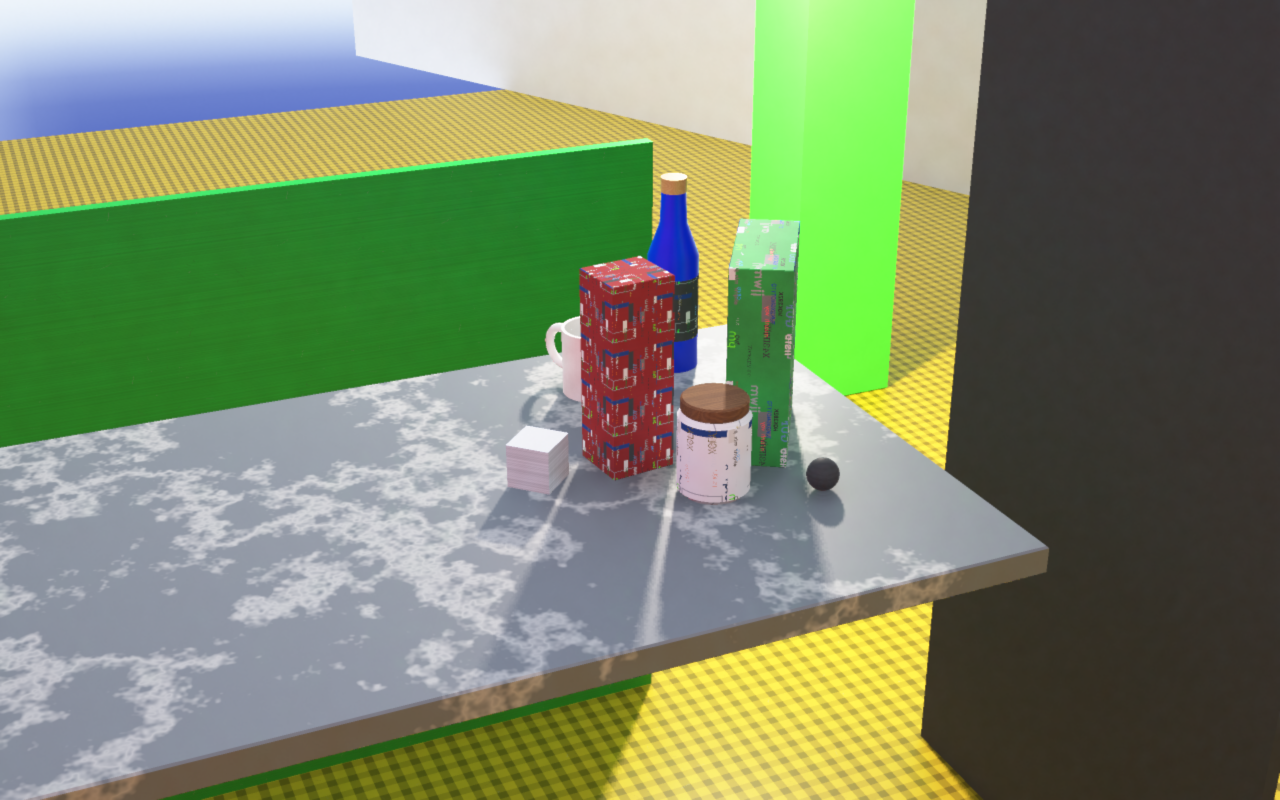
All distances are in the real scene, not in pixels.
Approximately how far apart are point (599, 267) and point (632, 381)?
119mm

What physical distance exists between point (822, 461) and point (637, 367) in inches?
8.18

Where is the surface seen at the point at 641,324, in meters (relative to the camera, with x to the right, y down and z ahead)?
(0.001, -0.075, 1.549)

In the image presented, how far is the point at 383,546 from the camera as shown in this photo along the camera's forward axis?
4.865ft

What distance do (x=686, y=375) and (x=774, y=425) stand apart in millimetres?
256

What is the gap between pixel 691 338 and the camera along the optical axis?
6.048 feet

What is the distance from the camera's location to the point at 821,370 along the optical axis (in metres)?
3.553

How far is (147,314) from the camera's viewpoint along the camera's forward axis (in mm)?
2001

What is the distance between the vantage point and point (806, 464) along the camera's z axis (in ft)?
5.370

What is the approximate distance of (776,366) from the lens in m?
1.583

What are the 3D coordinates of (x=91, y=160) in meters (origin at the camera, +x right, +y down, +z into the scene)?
(-1.885, -0.823, 5.388)

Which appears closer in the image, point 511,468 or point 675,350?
point 511,468

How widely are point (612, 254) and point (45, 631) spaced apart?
42.83 inches

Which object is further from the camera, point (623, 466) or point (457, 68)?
point (457, 68)

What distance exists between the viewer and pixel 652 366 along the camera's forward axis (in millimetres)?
1575

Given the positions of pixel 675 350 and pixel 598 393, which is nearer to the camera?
pixel 598 393

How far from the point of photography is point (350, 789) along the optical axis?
2.334m

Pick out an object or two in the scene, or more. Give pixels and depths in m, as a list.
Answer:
- block (537,460): 1.565 m
- bottle (681,263): 1.796 m
